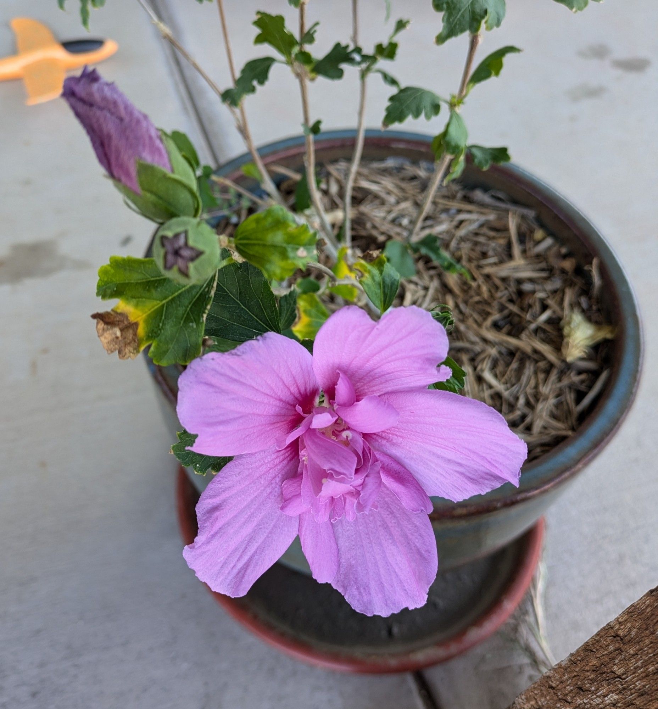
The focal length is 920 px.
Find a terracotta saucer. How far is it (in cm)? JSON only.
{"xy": [378, 638], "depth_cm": 54.7}
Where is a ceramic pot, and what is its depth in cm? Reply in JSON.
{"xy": [572, 453], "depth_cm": 41.8}
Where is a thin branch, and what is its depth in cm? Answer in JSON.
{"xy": [446, 158], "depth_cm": 44.8}
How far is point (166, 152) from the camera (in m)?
0.34
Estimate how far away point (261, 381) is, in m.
0.32
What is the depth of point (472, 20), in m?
0.38
